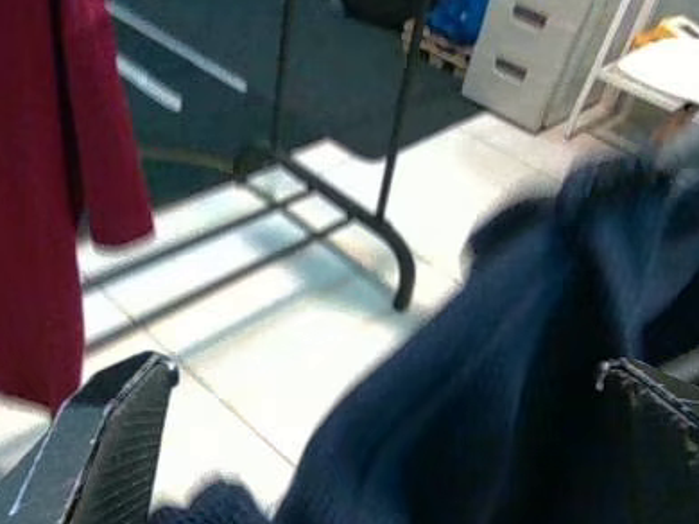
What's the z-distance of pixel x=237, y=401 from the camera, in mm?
1088 millimeters
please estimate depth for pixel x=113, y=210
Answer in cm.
63.3 centimeters
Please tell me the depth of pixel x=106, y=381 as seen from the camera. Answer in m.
0.096 meters
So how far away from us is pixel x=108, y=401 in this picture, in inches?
3.6 inches
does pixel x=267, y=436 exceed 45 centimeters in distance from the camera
Yep
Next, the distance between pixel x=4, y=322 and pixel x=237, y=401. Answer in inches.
17.4 inches
